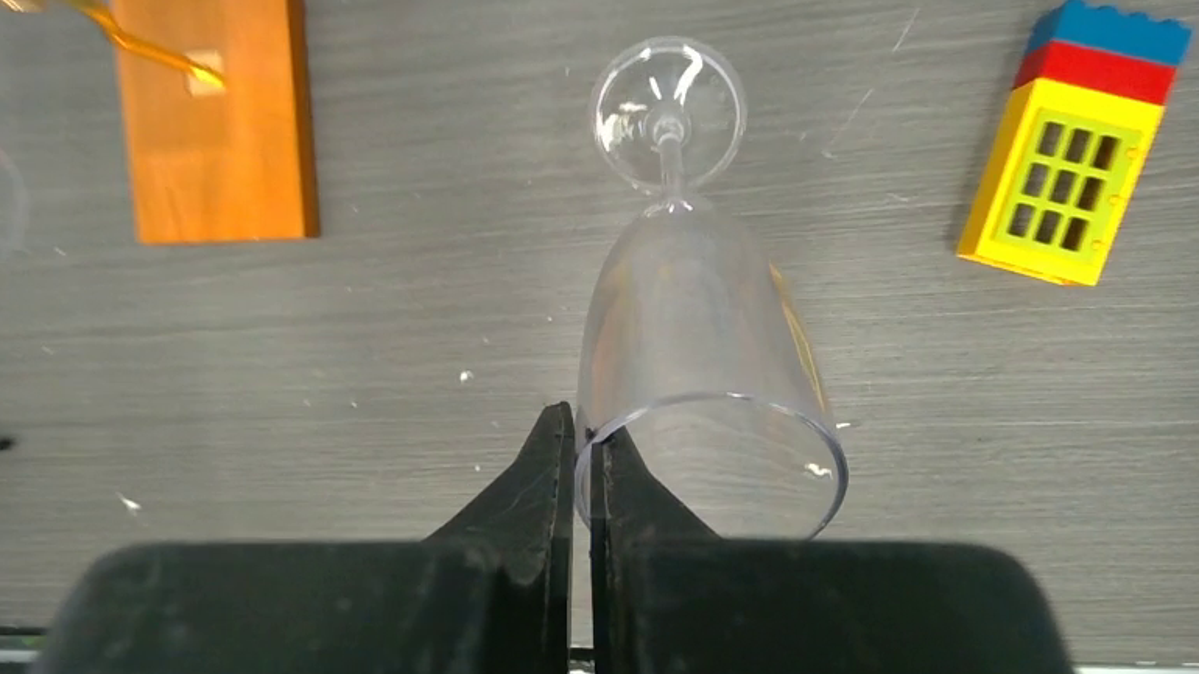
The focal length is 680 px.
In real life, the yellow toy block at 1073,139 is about 10 cm long.
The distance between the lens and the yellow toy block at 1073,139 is 35 cm.
